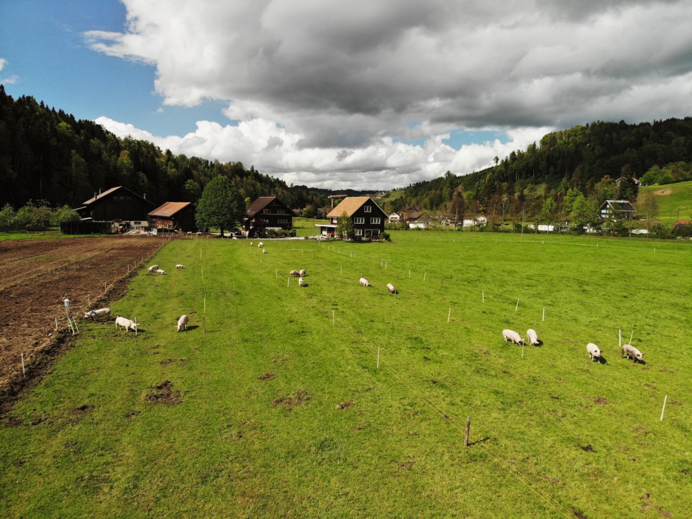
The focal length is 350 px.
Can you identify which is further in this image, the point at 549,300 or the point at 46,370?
the point at 549,300

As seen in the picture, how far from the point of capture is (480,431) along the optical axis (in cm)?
1240

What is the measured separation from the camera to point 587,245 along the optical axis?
68.6 meters

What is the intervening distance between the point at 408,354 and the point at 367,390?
169 inches

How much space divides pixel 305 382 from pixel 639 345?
20482 mm

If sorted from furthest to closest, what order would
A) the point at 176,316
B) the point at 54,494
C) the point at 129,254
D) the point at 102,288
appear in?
the point at 129,254 → the point at 102,288 → the point at 176,316 → the point at 54,494

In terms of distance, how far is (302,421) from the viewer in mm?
12653

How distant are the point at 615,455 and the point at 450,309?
15.1 m

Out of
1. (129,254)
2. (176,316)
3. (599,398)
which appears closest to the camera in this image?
(599,398)

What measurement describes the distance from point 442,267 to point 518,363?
26.3 m

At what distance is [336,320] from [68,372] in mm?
13961

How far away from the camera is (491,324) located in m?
23.7

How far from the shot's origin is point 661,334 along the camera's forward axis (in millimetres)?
23164

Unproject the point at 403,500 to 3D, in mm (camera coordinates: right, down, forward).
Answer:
(1568, 6537, 9478)

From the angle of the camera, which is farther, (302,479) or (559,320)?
(559,320)

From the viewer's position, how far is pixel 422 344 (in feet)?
64.9

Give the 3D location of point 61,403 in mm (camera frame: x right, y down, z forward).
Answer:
(-10572, 5378, 13029)

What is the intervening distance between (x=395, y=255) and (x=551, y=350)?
34349 mm

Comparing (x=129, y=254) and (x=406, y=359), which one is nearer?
(x=406, y=359)

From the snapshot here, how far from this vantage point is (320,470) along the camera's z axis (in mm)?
10480

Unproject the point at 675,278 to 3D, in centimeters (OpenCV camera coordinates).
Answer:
(3602, 210, 3828)

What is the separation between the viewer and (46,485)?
31.3 feet

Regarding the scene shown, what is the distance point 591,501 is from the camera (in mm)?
9668
